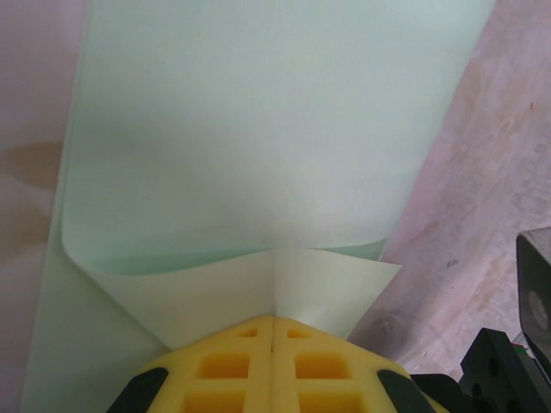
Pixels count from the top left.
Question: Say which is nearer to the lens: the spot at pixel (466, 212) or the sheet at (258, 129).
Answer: the sheet at (258, 129)

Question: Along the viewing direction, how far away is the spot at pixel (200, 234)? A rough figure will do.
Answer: 7 cm

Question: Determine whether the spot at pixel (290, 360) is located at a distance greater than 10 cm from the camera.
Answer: no

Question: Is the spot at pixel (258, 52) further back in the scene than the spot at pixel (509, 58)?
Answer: no

